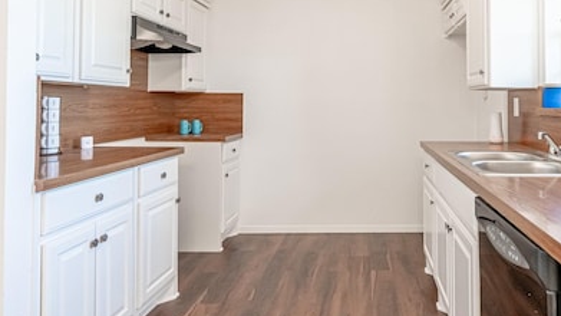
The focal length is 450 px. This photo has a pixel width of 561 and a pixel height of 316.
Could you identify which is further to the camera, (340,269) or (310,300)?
(340,269)

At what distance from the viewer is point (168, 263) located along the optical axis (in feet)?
8.79

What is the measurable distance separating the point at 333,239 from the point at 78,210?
2.48 m

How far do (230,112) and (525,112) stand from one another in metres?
2.49

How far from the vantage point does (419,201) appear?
394 centimetres

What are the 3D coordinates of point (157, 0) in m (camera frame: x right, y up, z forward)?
(-0.83, 1.08, 3.12)

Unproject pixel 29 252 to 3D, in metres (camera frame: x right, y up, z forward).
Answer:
(-0.82, -0.31, 1.61)

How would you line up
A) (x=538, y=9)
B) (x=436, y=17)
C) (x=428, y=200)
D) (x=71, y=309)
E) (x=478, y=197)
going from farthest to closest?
(x=436, y=17) > (x=428, y=200) > (x=538, y=9) > (x=71, y=309) > (x=478, y=197)

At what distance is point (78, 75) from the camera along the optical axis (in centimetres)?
239

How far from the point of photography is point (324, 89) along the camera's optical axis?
13.2 feet

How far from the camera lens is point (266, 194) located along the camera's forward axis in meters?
4.17

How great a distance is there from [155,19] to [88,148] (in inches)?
39.9

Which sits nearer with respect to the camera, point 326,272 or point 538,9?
point 538,9

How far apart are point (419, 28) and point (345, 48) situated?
2.29 ft

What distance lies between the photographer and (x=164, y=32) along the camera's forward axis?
9.99 feet

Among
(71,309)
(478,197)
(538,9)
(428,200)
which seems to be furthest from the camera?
(428,200)

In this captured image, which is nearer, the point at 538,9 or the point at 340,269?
the point at 538,9

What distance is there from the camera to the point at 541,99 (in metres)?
2.39

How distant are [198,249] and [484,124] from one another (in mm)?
2562

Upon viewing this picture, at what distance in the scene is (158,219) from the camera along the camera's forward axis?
2507mm

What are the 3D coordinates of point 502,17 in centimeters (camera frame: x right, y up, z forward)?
(123, 77, 231)

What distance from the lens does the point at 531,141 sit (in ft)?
8.45

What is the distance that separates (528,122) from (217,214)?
2.34 m
